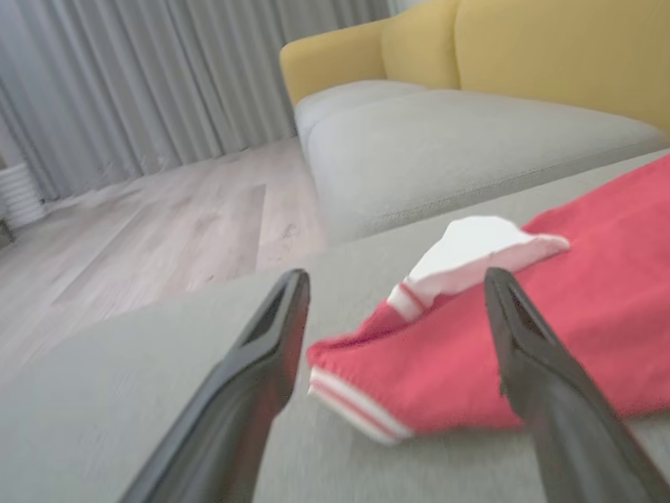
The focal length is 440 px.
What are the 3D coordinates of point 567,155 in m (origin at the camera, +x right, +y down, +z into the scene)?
(0.357, -0.149, 0.632)

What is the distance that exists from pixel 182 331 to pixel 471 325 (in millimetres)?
253

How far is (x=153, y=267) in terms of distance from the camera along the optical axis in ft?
5.646

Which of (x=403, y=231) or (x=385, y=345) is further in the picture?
(x=403, y=231)

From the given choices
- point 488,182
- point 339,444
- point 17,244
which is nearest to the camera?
point 339,444

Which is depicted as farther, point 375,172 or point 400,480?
point 375,172

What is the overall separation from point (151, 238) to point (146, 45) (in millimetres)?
2064

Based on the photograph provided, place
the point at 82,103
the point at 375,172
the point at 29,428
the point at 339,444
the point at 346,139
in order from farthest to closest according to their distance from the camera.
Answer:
the point at 82,103 > the point at 346,139 > the point at 375,172 > the point at 29,428 > the point at 339,444

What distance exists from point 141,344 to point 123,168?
3.695 metres

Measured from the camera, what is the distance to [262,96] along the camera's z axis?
3611 millimetres

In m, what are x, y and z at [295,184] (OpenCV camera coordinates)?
(-0.194, -0.337, 2.271)

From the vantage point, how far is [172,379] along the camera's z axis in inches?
12.62

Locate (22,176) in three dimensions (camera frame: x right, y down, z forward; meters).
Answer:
(-1.920, -0.462, 2.930)

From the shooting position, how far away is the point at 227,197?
7.771 feet

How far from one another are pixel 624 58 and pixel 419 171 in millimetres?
476

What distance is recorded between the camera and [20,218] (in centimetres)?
296.4

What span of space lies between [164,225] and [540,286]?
2.164 m

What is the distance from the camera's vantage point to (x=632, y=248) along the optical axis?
25.1 cm

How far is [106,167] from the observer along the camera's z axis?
3.665 m

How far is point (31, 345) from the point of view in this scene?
4.528 feet

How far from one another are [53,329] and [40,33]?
111.71 inches

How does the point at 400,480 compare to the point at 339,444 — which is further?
the point at 339,444

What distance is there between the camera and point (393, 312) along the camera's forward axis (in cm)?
22.7
